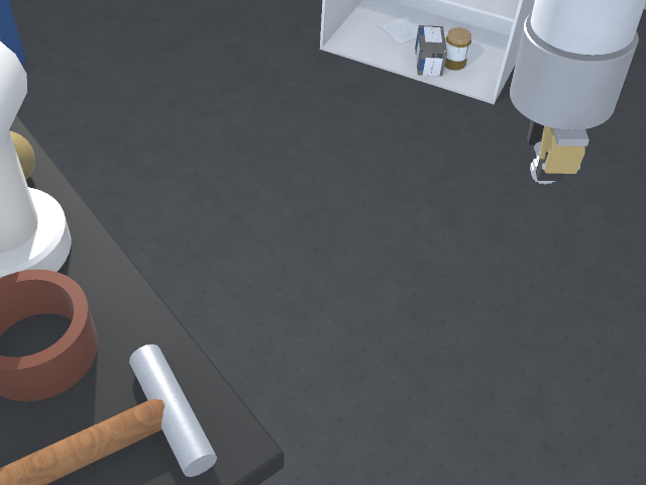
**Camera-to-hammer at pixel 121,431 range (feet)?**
1.9 ft

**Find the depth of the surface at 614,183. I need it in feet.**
6.1 ft

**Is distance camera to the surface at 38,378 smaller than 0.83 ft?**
no

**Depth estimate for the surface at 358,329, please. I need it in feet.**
5.0 ft

